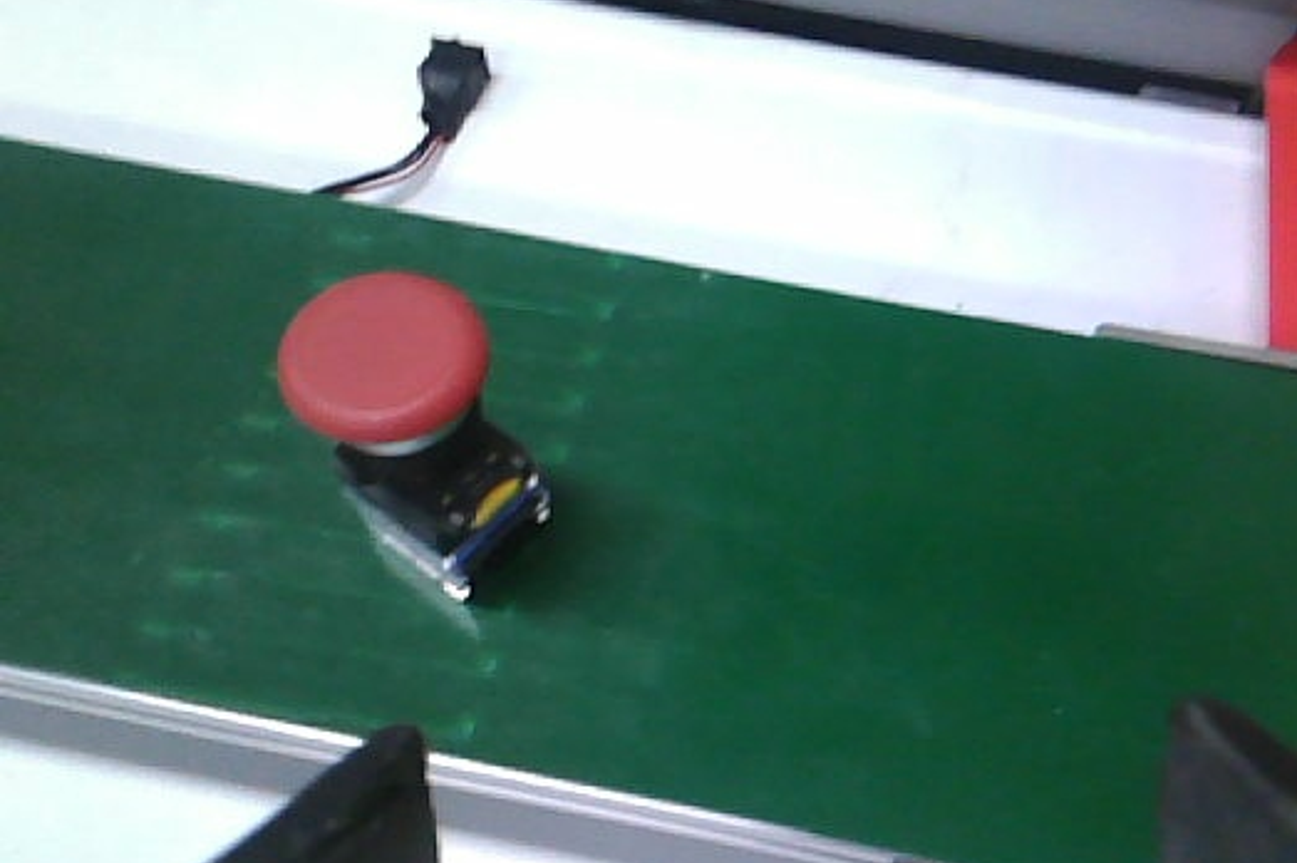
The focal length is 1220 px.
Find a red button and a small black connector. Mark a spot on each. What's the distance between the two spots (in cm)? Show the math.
Red button: pixel (383, 363), depth ≈ 22.7 cm
Small black connector: pixel (455, 73), depth ≈ 44.6 cm
Offset across the image ≈ 13.3 cm
Depth offset = 44.6 - 22.7 = 21.9 cm
Distance = sqrt(offset across the image^2 + depth offset^2) = sqrt(13.3^2 + 21.9^2) = 25.6 cm
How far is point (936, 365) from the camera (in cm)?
32.2
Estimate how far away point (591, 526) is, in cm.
29.4
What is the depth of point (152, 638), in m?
0.28
